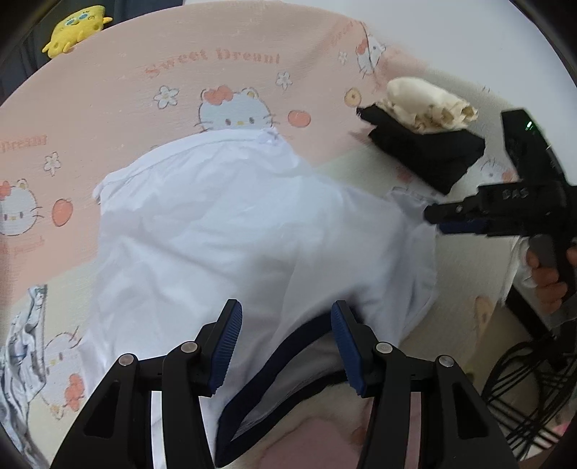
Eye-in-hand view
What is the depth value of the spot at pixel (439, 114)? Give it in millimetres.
Roughly 266 mm
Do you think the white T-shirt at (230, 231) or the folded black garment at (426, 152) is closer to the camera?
The white T-shirt
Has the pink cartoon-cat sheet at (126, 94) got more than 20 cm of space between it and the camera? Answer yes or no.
Yes
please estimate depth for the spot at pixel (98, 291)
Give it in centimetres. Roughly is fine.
Roughly 17 cm
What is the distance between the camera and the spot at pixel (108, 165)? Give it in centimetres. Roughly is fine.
Roughly 33 cm
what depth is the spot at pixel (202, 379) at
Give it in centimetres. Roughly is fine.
Roughly 6 cm
